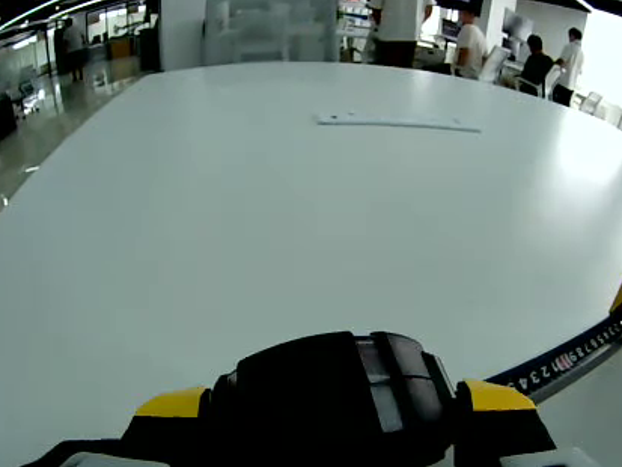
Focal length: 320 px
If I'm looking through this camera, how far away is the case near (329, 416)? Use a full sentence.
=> The case near (329, 416) lies at roughly 68 mm from the camera.
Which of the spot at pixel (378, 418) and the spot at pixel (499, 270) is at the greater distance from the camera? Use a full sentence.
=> Of the pair the spot at pixel (378, 418) and the spot at pixel (499, 270), the one farther out is the spot at pixel (499, 270).
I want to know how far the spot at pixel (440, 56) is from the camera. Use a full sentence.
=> Looking through the camera, the spot at pixel (440, 56) is about 2627 mm away.
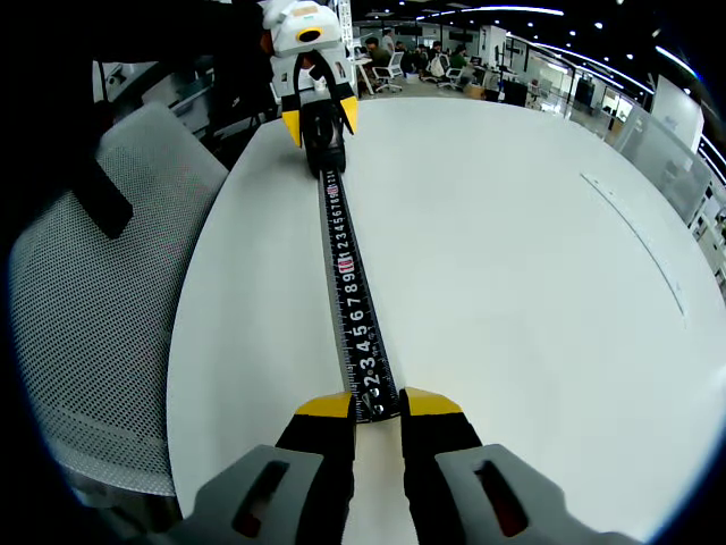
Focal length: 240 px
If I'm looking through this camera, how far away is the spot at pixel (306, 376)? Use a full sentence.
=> The spot at pixel (306, 376) lies at roughly 134 mm from the camera.
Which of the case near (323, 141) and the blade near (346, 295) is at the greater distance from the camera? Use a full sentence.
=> Of the pair the case near (323, 141) and the blade near (346, 295), the one farther out is the case.
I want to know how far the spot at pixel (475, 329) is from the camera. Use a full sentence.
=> Looking through the camera, the spot at pixel (475, 329) is about 143 mm away.
